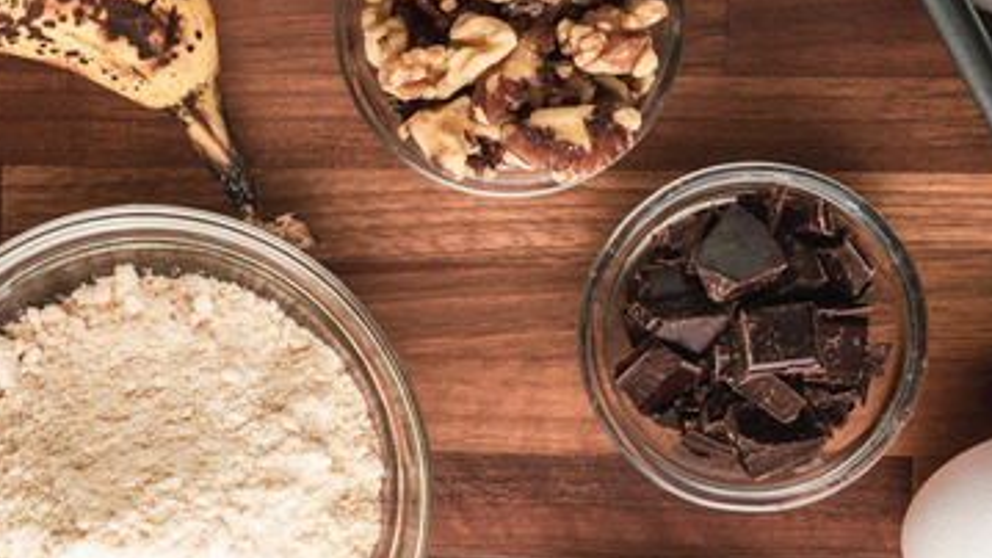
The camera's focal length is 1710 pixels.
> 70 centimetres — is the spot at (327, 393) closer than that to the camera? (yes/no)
yes
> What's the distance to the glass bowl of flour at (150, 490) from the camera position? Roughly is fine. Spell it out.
thirty-six centimetres
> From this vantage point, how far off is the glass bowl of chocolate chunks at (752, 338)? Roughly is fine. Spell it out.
thirty-six centimetres
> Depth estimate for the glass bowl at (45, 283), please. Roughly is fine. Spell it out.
thirty-nine centimetres
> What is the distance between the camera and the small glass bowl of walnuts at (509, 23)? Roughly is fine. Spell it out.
thirty-seven centimetres
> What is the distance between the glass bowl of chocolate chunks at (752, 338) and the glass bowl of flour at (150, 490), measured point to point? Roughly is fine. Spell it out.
thirteen centimetres
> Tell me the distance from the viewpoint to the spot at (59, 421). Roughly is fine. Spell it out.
thirty-seven centimetres
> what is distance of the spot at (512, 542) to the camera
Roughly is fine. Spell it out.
forty-one centimetres
